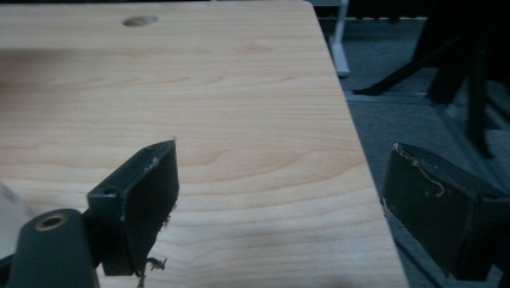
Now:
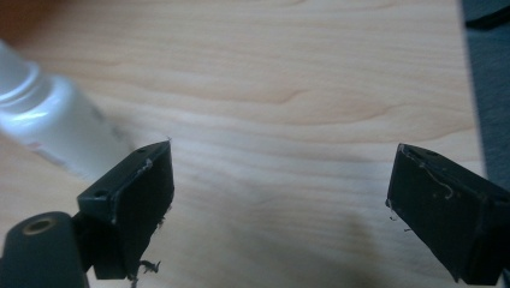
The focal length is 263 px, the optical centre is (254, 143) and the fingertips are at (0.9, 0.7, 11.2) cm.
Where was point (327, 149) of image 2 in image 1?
[253, 197]
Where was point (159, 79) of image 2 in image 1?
[85, 157]
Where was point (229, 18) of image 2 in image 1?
[154, 97]
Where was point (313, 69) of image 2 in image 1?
[233, 131]
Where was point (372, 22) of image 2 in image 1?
[277, 91]
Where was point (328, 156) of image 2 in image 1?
[254, 204]
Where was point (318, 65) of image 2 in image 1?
[237, 128]
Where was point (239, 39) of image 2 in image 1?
[165, 113]
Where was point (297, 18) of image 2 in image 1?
[216, 92]
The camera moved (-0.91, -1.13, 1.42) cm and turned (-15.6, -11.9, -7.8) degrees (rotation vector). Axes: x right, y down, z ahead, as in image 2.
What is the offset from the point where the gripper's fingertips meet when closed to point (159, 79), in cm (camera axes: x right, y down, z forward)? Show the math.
Same point in image 1: (85, 157)
Lens distortion: small
With the camera's turn undone = (85, 157) rotated by (15.6, 11.9, 7.8) degrees = (154, 68)
Shift in y = 68 − 79 = -11 px
Pixels from centre = 68 − 143 = -75 px
Depth = (focal length × move down − pixels from centre × move ahead) ÷ shift = (263 × (-1.13) − (-75) × 1.42) ÷ (-11) = (-297.19 − (-106.5)) ÷ (-11) = -190.69 ÷ (-11) = 17.3 cm
Right of the camera = (x − centre x) × depth ÷ focal length = (159 − 254) × 17.3 ÷ 263 = -6.2 cm
Down from the camera = (y − centre y) × depth ÷ focal length = (79 − 143) × 17.3 ÷ 263 = -4.2 cm
From the fingertips = (right, down, depth) − fingertips = (-6.2, -4.2, 17.3) − (0.9, 0.7, 11.2) = (-7.1, -4.9, 6.1) cm
Between the fingers? no
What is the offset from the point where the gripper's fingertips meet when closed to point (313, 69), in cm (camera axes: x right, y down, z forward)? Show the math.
Same point in image 1: (233, 131)
Lens distortion: small
With the camera's turn undone = (233, 131) rotated by (15.6, 11.9, 7.8) degrees = (295, 57)
Shift in x = 295 − 313 = -18 px
Pixels from centre = 295 − 254 = 41 px
Depth = (focal length × move right − pixels from centre × move ahead) ÷ shift = (263 × (-0.91) − 41 × 1.42) ÷ (-18) = (-239.33 − 58.22) ÷ (-18) = -297.55 ÷ (-18) = 16.5 cm
Right of the camera = (x − centre x) × depth ÷ focal length = (313 − 254) × 16.5 ÷ 263 = 3.7 cm
Down from the camera = (y − centre y) × depth ÷ focal length = (69 − 143) × 16.5 ÷ 263 = -4.6 cm
From the fingertips = (right, down, depth) − fingertips = (3.7, -4.6, 16.5) − (0.9, 0.7, 11.2) = (2.8, -5.3, 5.3) cm
Between the fingers? no
